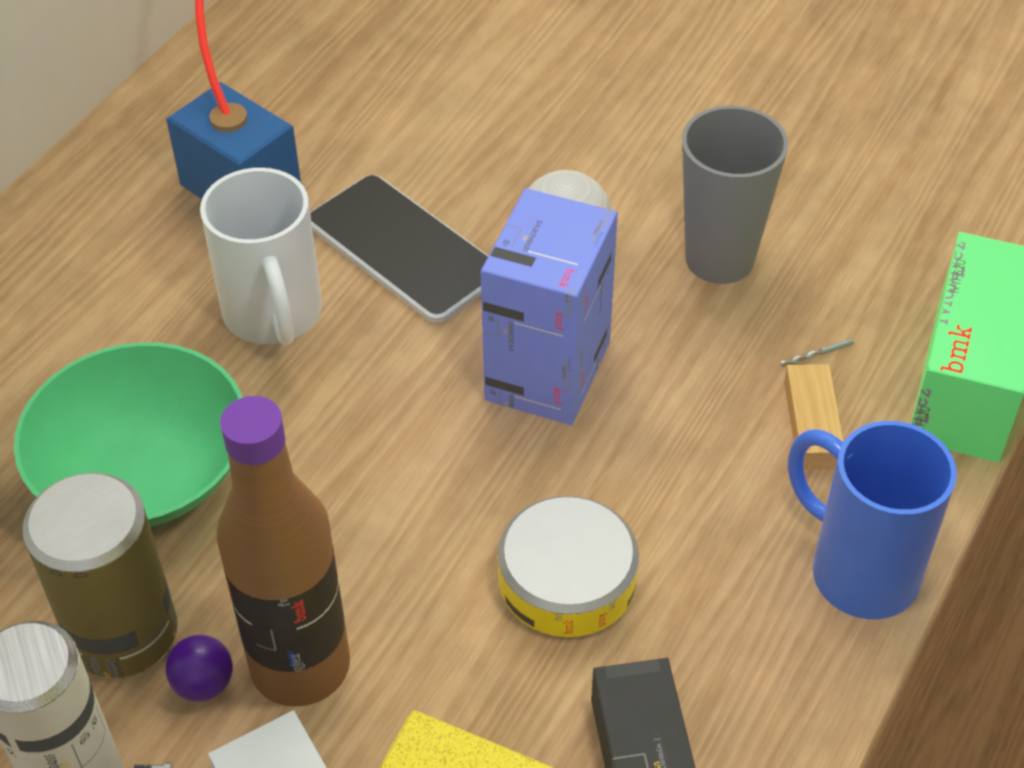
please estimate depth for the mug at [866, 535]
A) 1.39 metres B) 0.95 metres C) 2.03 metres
B) 0.95 metres
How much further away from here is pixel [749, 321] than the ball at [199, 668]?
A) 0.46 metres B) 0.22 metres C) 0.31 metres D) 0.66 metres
B) 0.22 metres
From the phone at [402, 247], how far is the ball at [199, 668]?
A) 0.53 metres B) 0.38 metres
B) 0.38 metres
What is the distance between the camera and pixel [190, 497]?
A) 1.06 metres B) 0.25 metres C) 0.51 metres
A) 1.06 metres
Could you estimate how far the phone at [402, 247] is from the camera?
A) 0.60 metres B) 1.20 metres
B) 1.20 metres
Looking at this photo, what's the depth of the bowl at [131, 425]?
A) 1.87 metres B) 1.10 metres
B) 1.10 metres
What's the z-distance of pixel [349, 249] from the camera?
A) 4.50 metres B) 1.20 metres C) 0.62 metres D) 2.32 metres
B) 1.20 metres
